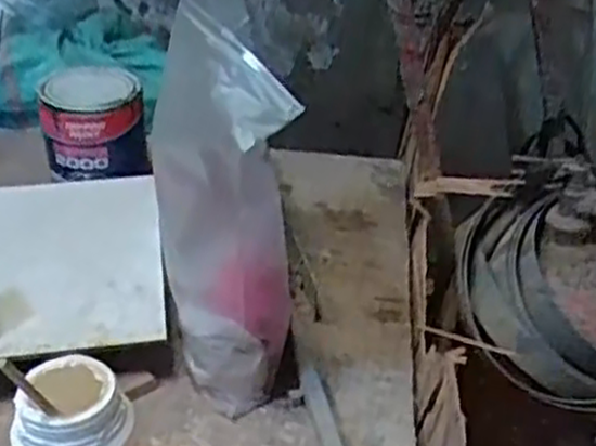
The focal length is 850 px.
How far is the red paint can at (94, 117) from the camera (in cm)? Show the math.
Edges: (94, 65), (94, 179)
True size ≈ 12.4 cm
Apparent size = 179 − 65 = 114 px
Depth = focal length × true size ÷ apparent size = 850 × 12.4 ÷ 114 = 92.5 cm
